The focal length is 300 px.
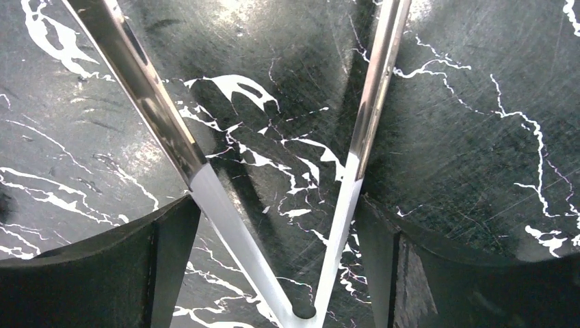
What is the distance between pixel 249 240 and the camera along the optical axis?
155 mm

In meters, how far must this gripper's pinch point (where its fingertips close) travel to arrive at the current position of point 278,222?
0.018

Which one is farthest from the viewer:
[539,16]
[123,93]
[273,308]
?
[273,308]

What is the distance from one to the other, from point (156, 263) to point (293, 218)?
7.5 cm

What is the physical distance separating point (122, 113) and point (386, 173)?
125mm

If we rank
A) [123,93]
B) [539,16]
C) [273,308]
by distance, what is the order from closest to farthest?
1. [539,16]
2. [123,93]
3. [273,308]

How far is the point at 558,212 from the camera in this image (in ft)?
0.485

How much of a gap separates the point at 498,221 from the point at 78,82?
0.211 metres

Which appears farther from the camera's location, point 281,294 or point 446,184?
point 281,294

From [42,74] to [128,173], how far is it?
0.181 feet

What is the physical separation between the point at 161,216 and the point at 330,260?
0.307 feet

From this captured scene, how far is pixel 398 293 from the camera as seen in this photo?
0.092m

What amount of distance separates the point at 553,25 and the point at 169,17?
139 millimetres

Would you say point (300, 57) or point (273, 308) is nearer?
point (300, 57)

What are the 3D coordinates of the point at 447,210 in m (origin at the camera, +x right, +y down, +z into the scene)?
(0.081, 0.022, 0.151)

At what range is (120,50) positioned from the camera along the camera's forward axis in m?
0.098

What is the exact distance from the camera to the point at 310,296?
0.646ft

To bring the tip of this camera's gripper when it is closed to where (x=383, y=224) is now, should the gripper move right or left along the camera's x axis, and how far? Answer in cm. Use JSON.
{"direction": "right", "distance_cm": 4.1}

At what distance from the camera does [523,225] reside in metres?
0.154

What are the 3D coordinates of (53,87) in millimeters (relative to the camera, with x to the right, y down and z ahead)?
(-104, -35, 128)

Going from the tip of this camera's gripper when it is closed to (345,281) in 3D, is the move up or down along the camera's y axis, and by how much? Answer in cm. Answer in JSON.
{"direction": "down", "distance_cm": 5.5}

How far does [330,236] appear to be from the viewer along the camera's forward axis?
0.162m

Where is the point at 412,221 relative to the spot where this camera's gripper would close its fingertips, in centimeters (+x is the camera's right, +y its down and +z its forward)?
(7.3, 1.1, 0.8)

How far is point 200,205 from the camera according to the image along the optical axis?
0.418 feet

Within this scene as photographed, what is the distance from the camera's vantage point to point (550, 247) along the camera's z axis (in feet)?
0.527

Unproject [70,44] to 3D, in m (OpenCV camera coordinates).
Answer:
(-0.088, -0.049, 0.118)
